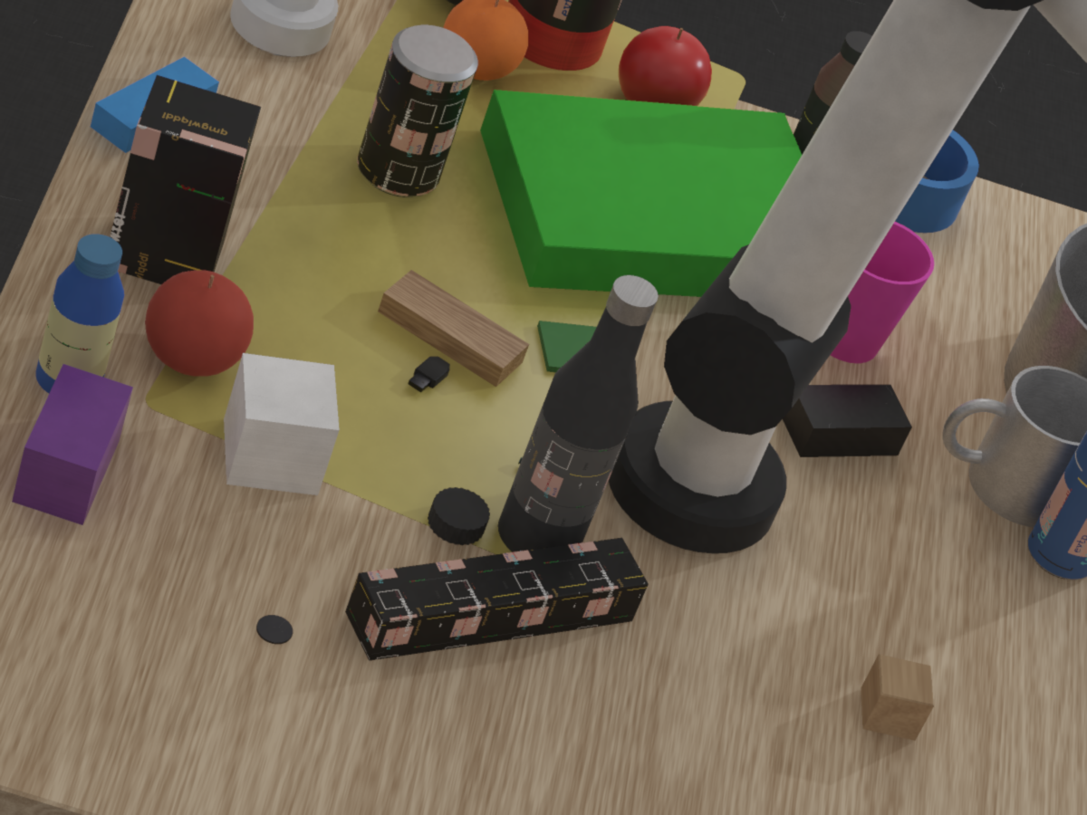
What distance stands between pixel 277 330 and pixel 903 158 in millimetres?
508

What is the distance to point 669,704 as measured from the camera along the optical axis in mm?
2102

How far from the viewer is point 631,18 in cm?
408.0

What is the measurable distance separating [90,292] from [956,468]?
0.678 meters

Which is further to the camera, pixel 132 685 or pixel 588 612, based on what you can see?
pixel 588 612

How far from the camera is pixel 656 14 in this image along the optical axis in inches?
161.53

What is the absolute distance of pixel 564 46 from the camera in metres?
2.570

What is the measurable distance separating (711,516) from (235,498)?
0.332 metres

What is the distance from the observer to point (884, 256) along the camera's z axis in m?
2.416

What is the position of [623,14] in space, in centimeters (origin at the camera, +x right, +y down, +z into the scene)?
(10.4, -51.0, 408.1)

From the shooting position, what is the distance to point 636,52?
2537 millimetres

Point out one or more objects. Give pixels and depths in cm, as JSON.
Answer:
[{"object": "bottle", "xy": [580, 428], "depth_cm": 207.7}]

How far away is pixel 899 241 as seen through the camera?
240.5 centimetres

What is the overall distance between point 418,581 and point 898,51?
1.526 ft

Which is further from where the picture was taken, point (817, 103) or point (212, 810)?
point (817, 103)

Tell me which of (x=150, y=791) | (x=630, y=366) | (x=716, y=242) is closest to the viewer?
(x=150, y=791)

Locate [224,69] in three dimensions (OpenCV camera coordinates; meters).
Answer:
(-0.250, -0.265, 2.464)

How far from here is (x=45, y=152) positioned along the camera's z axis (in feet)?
11.699
